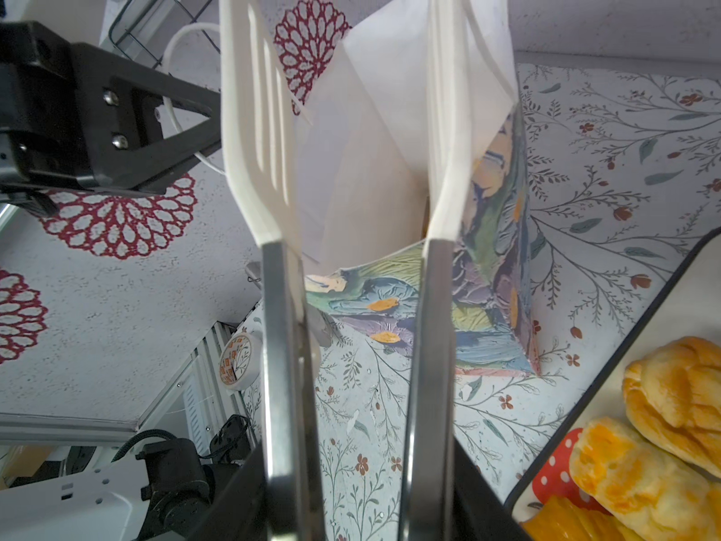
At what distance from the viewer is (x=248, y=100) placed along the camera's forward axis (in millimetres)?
78

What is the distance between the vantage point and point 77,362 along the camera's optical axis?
0.55 meters

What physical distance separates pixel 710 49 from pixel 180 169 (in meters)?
0.57

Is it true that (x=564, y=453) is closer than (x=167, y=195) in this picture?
Yes

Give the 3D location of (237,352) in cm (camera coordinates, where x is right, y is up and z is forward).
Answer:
(-22.8, -14.1, 56.1)

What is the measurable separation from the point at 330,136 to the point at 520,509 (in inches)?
13.45

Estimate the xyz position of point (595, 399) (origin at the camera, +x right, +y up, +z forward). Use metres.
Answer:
(0.208, -0.106, 0.268)

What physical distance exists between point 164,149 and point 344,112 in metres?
0.15

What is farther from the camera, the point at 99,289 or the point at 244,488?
the point at 99,289

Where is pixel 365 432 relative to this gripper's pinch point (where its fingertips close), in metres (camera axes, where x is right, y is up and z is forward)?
(0.007, -0.142, 0.290)

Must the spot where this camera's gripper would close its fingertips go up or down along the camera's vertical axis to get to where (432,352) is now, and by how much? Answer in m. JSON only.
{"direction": "up", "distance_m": 0.031}

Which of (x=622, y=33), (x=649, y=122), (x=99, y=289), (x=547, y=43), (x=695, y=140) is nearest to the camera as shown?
(x=695, y=140)

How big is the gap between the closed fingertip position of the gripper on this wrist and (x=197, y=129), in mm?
177

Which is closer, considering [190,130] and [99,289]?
[190,130]

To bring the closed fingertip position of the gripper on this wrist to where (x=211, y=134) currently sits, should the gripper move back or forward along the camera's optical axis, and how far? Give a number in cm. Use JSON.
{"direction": "forward", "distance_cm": 8.3}

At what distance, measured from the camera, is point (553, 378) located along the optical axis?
0.30 m

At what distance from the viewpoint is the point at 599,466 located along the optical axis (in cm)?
23.1

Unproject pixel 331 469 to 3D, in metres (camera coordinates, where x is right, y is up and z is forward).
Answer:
(-0.036, -0.237, 0.390)

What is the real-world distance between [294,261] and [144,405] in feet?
2.62

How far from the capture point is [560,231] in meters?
0.35

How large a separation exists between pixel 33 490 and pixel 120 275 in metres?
0.32

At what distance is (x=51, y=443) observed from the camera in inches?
22.14

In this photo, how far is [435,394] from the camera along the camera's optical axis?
2.64 inches

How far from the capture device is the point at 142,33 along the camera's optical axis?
1.188 feet

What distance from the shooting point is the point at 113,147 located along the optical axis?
6.30 inches

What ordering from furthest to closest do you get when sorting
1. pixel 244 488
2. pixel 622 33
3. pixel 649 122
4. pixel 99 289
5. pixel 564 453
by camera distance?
pixel 99 289
pixel 622 33
pixel 649 122
pixel 564 453
pixel 244 488

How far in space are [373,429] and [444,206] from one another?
36.7cm
